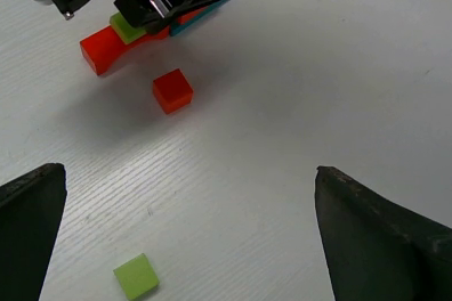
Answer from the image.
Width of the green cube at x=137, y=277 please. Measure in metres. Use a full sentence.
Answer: The real-world width of the green cube at x=137, y=277 is close to 0.026 metres.
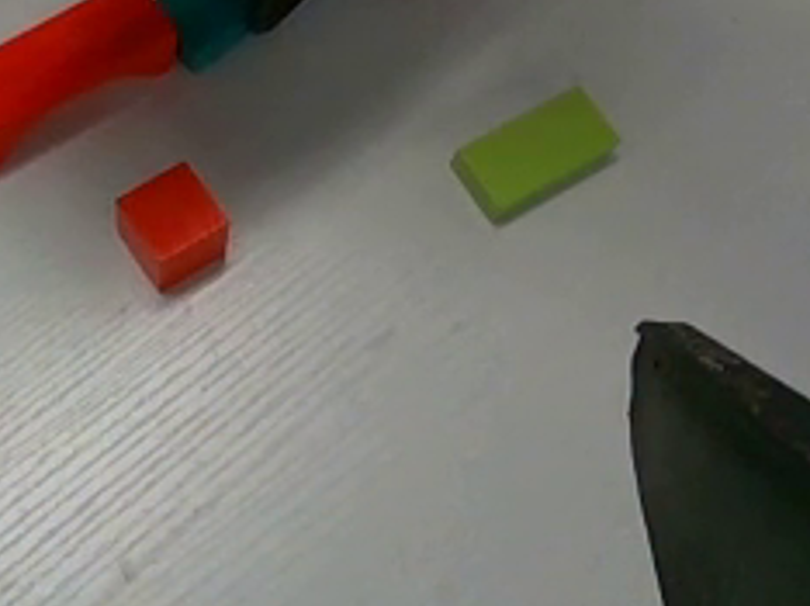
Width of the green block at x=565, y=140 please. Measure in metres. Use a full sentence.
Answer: The real-world width of the green block at x=565, y=140 is close to 0.027 metres.
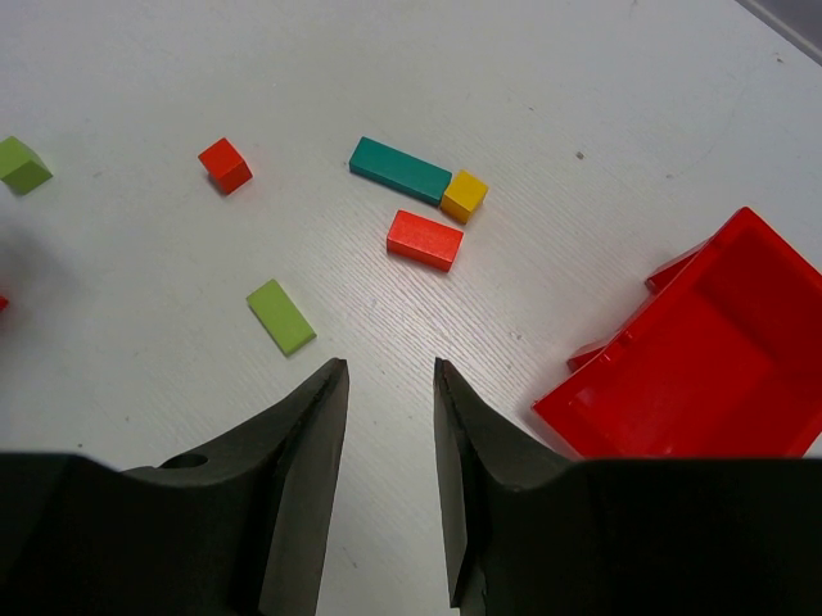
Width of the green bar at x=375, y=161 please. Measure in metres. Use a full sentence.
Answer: The real-world width of the green bar at x=375, y=161 is close to 0.028 metres.
